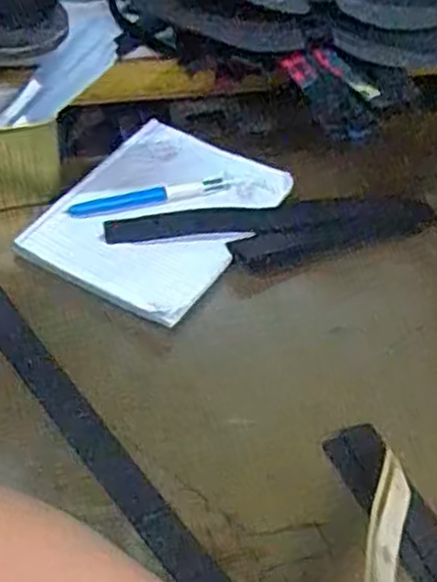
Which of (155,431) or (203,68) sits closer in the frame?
(155,431)

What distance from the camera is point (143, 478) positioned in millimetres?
459

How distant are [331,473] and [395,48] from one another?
1.257 ft

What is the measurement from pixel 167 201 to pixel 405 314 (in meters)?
0.22

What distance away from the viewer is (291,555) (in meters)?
0.42

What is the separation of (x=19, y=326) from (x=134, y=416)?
0.13 metres

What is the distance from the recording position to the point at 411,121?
2.293ft

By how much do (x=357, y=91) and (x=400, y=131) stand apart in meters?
0.10

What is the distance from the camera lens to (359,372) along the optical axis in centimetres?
52.3

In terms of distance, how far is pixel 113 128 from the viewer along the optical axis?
780 millimetres

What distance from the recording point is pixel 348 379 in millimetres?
519

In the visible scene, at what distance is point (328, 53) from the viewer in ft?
2.07

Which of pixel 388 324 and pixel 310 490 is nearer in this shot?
pixel 310 490

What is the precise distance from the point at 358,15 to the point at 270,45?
77 millimetres

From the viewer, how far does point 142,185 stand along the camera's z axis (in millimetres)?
618

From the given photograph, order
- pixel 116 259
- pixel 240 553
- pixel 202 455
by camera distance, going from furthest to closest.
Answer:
1. pixel 116 259
2. pixel 202 455
3. pixel 240 553

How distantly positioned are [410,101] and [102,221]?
318 millimetres

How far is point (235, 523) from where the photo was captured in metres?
0.44

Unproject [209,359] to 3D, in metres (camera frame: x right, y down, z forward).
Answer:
(-0.007, 0.051, 0.520)

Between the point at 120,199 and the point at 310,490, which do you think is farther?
the point at 120,199

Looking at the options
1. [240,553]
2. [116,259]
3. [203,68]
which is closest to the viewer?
[240,553]

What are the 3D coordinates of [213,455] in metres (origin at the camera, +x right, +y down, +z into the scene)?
(-0.004, 0.112, 0.469)

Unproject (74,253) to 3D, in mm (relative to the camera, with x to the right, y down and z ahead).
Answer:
(-114, -28, 569)
